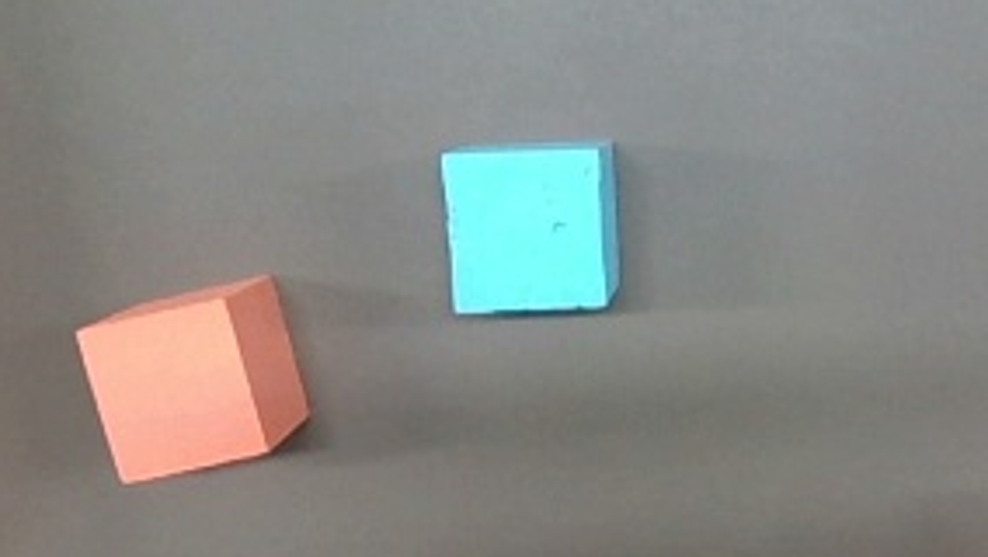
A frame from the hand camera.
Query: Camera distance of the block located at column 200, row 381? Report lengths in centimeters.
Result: 50.9
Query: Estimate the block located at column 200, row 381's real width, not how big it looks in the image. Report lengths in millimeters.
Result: 78
